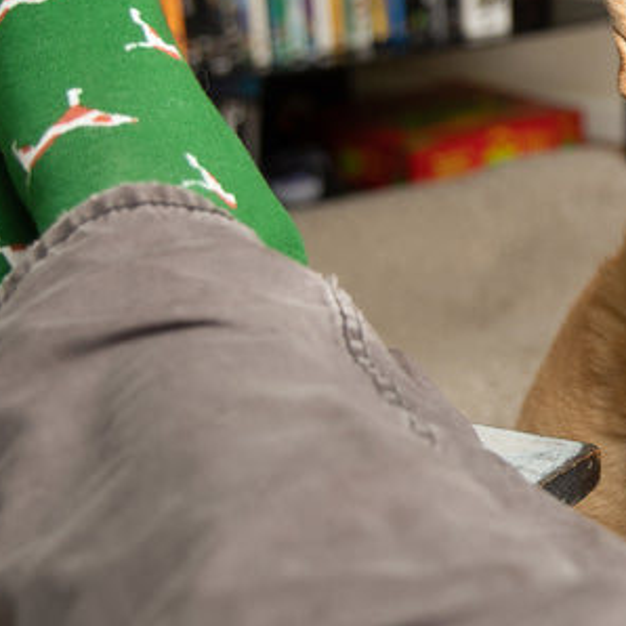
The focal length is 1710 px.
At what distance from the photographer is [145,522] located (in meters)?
0.62

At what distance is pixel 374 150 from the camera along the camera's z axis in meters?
3.51

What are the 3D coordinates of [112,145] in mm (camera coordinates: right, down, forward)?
(-104, -87, 892)

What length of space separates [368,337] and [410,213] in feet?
7.65

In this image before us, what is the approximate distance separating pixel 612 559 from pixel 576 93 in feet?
11.0

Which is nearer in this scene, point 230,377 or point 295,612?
point 295,612

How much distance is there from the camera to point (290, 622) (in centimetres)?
55

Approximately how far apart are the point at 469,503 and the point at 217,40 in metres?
2.51

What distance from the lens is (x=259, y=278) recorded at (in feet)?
2.42

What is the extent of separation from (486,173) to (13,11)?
7.63 ft

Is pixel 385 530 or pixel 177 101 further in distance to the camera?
pixel 177 101

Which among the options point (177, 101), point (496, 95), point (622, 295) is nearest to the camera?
point (177, 101)

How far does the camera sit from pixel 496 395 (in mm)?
2241

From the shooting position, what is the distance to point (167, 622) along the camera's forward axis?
22.7 inches

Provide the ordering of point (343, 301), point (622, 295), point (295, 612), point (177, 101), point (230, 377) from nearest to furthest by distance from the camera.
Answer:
point (295, 612) → point (230, 377) → point (343, 301) → point (177, 101) → point (622, 295)

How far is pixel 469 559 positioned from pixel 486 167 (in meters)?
2.89

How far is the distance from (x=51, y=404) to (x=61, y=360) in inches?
0.9

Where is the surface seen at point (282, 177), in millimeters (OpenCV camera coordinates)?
(-59, -266, 3361)

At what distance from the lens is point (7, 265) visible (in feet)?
3.41

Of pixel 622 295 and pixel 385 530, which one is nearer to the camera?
pixel 385 530

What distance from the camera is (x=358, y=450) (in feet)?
2.04

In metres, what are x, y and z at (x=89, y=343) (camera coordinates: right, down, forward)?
(-0.09, 0.01, 0.71)

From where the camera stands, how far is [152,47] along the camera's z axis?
102 cm
